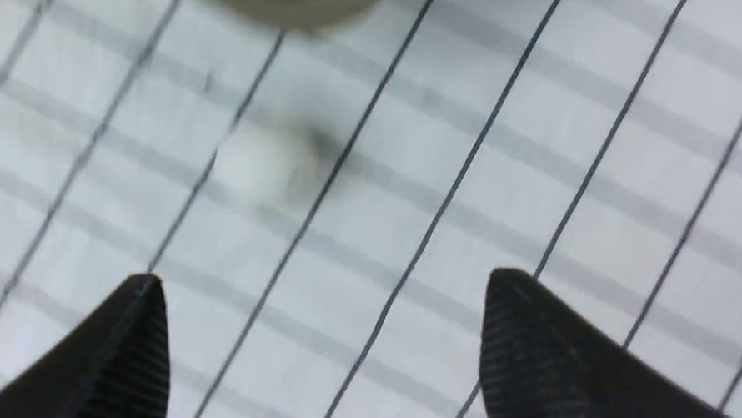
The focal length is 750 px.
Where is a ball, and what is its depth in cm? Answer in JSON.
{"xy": [268, 156], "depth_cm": 31.0}
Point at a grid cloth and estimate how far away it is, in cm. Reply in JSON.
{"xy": [561, 103], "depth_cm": 33.1}
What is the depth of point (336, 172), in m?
0.328
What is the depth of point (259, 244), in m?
0.326
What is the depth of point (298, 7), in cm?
24.2
